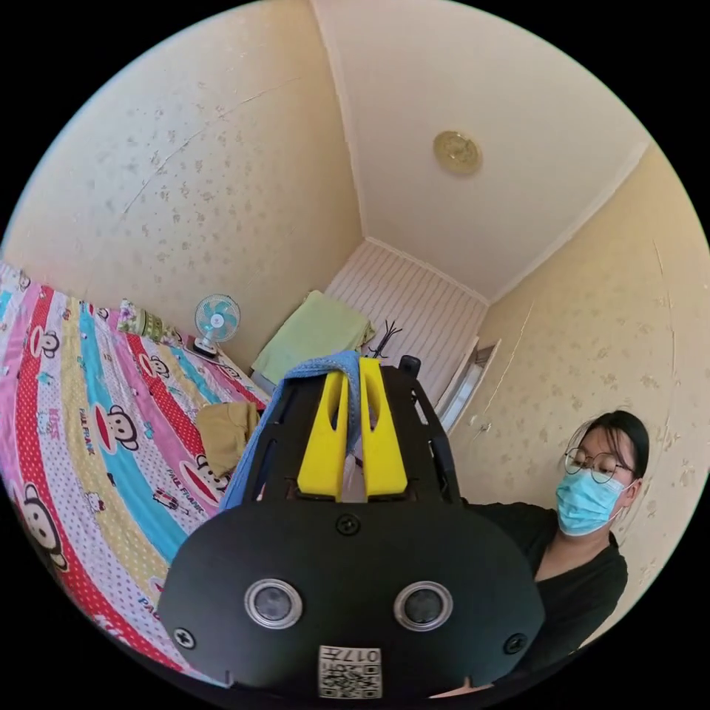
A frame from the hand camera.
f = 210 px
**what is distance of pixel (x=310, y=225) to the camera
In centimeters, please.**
About 198.7 cm.

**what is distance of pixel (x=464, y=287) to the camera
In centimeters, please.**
About 278.3 cm.

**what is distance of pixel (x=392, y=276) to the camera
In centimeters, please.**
About 292.6 cm.

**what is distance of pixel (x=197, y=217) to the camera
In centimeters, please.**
About 97.6 cm.

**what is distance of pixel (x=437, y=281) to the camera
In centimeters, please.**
About 283.9 cm.

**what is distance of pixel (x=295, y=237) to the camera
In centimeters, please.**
About 194.3 cm.

